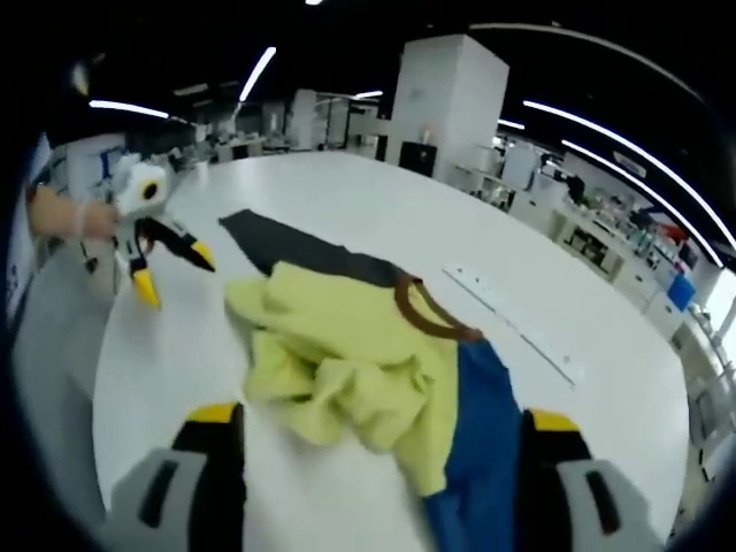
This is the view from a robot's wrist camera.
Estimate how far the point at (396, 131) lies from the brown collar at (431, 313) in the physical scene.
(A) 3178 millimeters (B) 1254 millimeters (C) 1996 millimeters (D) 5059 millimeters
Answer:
A
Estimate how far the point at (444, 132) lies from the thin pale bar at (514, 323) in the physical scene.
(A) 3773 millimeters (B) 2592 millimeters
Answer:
B
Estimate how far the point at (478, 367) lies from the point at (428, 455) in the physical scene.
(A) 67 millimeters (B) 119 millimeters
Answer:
B
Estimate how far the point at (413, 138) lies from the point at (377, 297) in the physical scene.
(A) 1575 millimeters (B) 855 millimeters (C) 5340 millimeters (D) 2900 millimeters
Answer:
D
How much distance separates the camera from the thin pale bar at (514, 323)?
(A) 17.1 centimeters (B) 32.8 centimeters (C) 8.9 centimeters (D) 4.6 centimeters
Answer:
B
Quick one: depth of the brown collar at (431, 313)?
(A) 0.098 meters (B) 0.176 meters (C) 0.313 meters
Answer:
C
